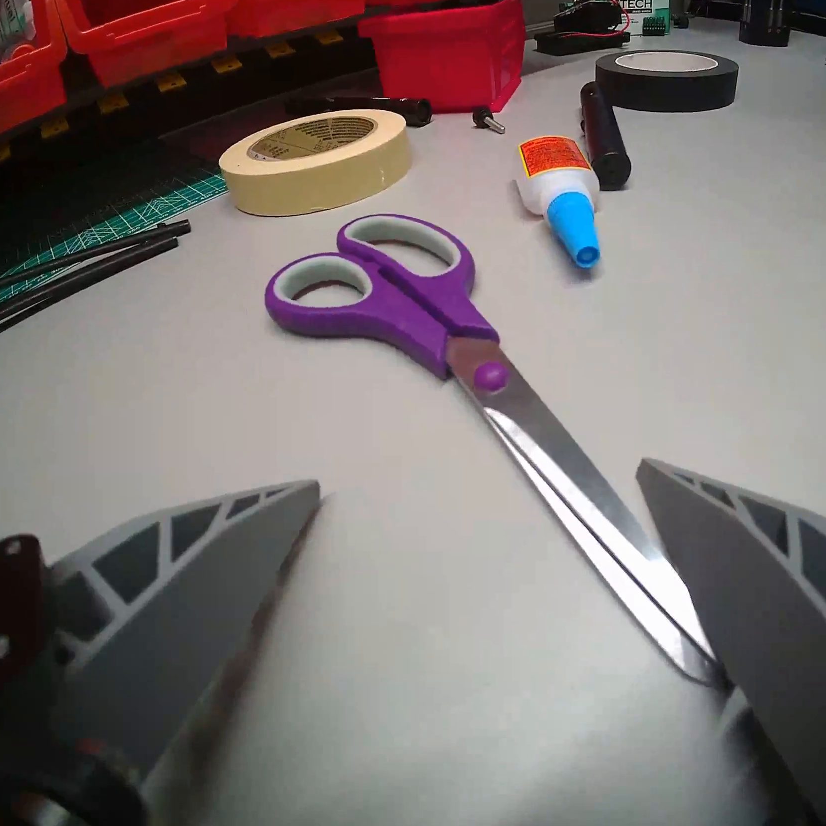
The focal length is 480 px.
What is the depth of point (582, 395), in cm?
14.1
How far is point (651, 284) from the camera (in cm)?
17.9
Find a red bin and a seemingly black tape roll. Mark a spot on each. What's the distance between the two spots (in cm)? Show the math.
Red bin: at (143, 19), depth ≈ 23.2 cm
Seemingly black tape roll: at (654, 78), depth ≈ 32.3 cm
Offset across the image ≈ 31.7 cm
Depth offset = 32.3 − 23.2 = 9.1 cm
Total distance = √(offset across the image² + depth offset²) = √(31.7² + 9.1²) = 33.0 cm
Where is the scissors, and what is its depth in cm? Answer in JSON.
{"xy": [423, 315], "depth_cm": 16.0}
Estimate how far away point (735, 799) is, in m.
0.07
